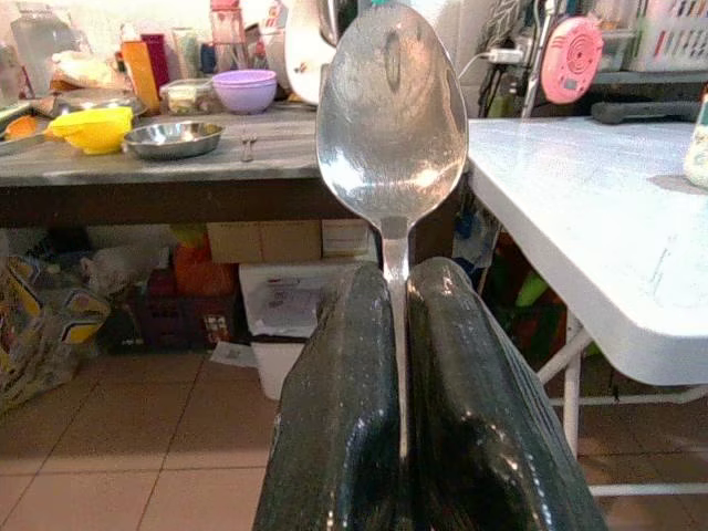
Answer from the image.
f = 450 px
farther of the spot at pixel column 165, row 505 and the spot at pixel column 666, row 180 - the spot at pixel column 165, row 505
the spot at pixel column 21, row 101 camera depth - 42 inches
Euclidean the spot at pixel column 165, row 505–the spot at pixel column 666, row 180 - 42 inches
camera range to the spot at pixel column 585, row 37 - 33 inches
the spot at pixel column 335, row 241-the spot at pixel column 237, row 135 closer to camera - the spot at pixel column 237, row 135
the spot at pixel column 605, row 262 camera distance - 14 inches
